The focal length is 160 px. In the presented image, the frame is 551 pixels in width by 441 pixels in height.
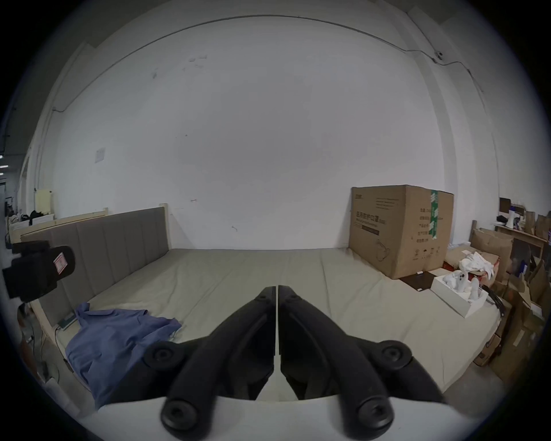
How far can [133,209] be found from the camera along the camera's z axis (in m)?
1.15

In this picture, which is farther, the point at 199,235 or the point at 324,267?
the point at 199,235

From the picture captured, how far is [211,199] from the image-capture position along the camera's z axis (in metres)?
1.19

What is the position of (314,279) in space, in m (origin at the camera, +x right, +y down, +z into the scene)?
(0.193, 0.293, 0.768)

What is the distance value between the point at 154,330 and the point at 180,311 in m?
0.14

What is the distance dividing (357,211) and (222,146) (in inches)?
44.90

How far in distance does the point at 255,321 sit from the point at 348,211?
1322 mm

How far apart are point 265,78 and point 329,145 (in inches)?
31.77

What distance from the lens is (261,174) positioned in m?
1.17

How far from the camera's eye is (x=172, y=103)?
1.04m

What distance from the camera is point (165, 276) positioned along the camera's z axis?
0.72 metres

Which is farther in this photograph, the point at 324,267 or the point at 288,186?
the point at 288,186

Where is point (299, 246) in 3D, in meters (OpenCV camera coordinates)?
(0.191, 0.201, 1.260)

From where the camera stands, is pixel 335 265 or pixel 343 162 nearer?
pixel 335 265

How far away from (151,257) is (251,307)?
1.20m

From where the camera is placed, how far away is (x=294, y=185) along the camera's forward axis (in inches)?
46.90

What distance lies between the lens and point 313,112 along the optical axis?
109.3 cm

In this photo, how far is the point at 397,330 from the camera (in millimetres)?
352

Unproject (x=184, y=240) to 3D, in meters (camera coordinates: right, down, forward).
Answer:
(-0.762, 0.163, 1.220)

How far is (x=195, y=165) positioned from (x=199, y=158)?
0.226ft

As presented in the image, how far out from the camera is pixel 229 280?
2.455 ft
